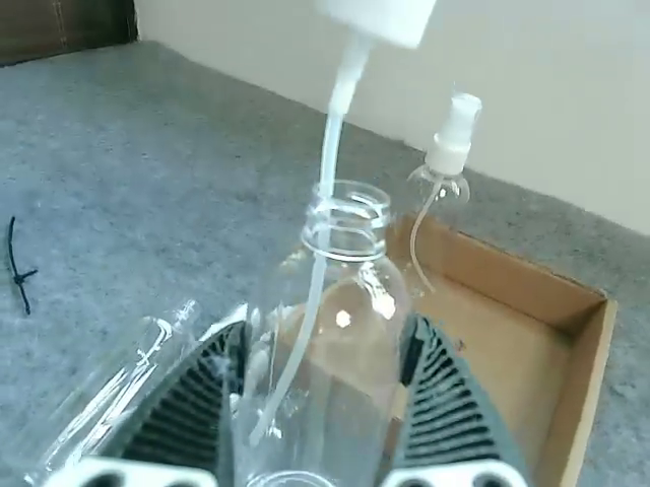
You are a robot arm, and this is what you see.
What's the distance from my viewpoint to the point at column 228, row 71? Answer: 24.5 inches
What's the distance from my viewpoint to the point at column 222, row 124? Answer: 20.0 inches
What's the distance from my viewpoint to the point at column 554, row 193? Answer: 17.8 inches
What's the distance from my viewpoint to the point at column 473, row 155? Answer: 18.9 inches
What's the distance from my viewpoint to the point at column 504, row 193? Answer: 17.9 inches
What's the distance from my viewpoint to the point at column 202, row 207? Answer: 15.1 inches
